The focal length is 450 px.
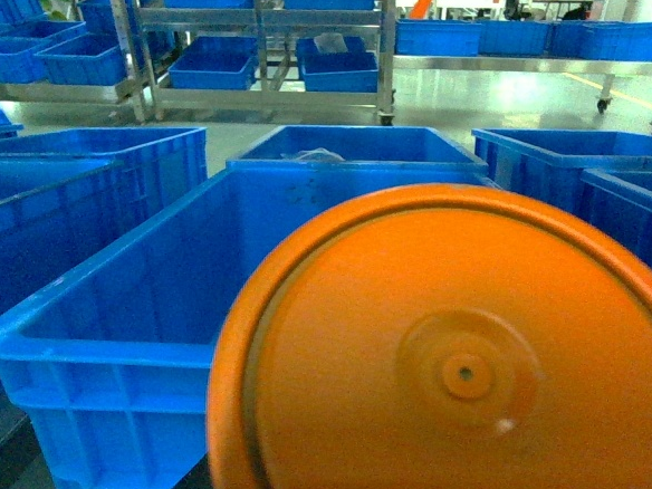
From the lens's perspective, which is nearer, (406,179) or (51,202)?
(51,202)

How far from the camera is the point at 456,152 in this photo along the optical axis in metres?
0.714

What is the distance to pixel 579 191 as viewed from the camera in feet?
1.921

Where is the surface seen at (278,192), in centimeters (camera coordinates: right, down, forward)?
(-6.1, -6.6, 58.5)

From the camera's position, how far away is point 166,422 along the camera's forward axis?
204 millimetres

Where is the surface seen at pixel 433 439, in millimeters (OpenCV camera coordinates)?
(21, 38, 85)

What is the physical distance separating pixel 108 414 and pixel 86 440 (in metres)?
0.018

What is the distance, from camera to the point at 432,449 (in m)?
0.084

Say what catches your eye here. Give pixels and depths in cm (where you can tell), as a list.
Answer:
- round orange cap (461, 366): 9.0 cm
- deep blue crate (116, 343)

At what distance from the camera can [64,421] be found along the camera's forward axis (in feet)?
0.680

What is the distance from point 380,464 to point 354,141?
0.970 meters

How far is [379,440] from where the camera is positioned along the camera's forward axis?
0.086 meters

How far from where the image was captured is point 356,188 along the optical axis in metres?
0.581

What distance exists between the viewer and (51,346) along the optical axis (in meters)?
0.192

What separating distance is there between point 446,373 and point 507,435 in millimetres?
16

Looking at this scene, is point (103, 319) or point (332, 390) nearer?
point (332, 390)

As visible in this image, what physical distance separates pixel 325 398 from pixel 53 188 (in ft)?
1.601

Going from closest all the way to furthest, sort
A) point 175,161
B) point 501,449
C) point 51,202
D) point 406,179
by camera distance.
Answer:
1. point 501,449
2. point 51,202
3. point 406,179
4. point 175,161
